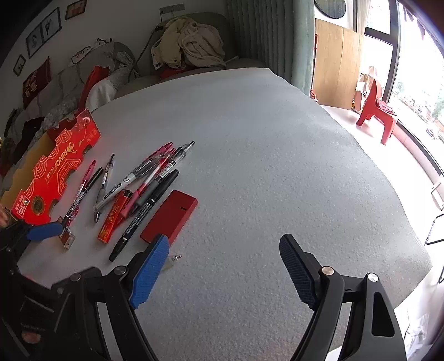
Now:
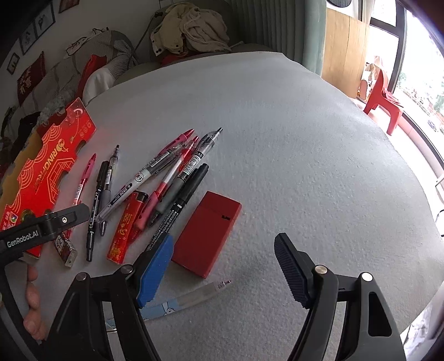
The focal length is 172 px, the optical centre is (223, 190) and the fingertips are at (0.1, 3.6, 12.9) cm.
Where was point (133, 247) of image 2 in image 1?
[118, 230]
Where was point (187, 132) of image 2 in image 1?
[167, 144]
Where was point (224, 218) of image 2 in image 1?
[182, 209]
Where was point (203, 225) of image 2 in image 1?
[166, 213]
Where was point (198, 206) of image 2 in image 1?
[165, 200]
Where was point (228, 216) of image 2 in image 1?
[185, 208]
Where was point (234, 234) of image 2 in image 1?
[190, 222]
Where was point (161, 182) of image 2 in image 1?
[142, 183]
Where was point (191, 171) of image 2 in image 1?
[165, 175]
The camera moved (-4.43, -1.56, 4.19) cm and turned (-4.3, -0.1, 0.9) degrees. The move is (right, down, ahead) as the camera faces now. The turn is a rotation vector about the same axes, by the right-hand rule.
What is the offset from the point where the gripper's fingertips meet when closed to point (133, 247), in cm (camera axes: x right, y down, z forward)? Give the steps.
Match in image 1: (118, 230)
Lens distortion: significant, but it mostly cancels in the depth
With the camera's turn undone = (118, 230) rotated by (4.3, 0.1, -0.9) degrees = (120, 218)
Shift in y = 218 - 247 = -29 px
Pixels from centre = 218 - 190 = 28 px
Depth = (focal length · move down - pixels from centre · move ahead) / shift = (172 · (-1.56) - 28 · 4.19) / (-29) = (-268.32 - 117.32) / (-29) = -385.64 / (-29) = 13.3 cm
Right of the camera ≈ -8.1 cm
Down from the camera ≈ 5.2 cm
From the fingertips = (right, down, depth) - fingertips = (-8.1, 5.2, 13.3) - (0.1, 3.6, 12.9) = (-8.2, 1.6, 0.4) cm
Between the fingers? no
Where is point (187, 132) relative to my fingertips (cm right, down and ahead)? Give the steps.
Match in image 1: (167, 144)
Lens distortion: too large to triangulate
Estimated depth ≈ 21.2 cm
Right of the camera ≈ -4.7 cm
Down from the camera ≈ -7.6 cm
From the fingertips = (right, down, depth) - fingertips = (-4.7, -7.6, 21.2) - (0.1, 3.6, 12.9) = (-4.8, -11.2, 8.3) cm
Between the fingers? no
